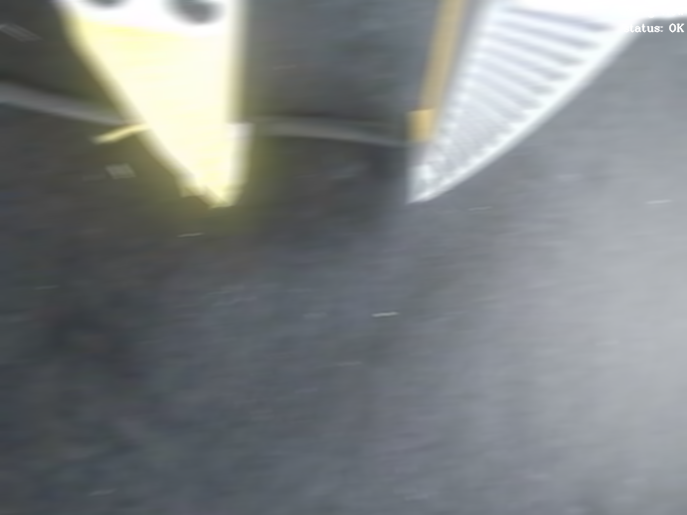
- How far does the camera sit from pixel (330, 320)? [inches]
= 5.0
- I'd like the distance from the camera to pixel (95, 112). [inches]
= 5.0
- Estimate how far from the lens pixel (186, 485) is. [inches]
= 4.8
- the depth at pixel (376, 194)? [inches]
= 5.1
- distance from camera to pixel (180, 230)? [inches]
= 5.0
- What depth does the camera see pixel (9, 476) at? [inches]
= 4.7
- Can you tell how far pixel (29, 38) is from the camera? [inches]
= 5.0
